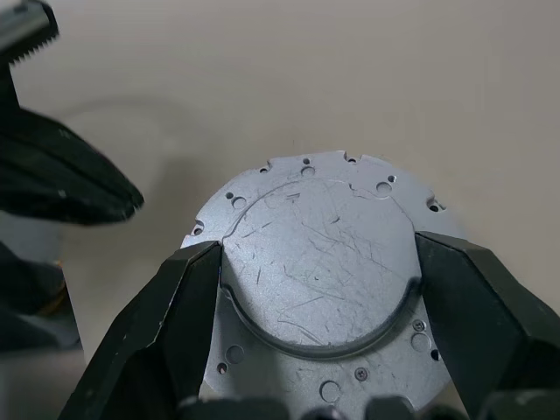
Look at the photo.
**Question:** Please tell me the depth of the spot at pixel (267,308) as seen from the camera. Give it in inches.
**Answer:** 3.6in.

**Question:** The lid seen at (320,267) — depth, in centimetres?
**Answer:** 9.5cm.

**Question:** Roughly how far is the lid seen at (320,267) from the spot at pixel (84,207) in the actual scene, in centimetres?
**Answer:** 7.7cm.

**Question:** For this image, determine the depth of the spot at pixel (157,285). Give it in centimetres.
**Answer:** 7.1cm.

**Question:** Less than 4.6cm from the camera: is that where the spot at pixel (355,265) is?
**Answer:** Nope.

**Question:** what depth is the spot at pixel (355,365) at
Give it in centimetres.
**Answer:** 8.6cm.

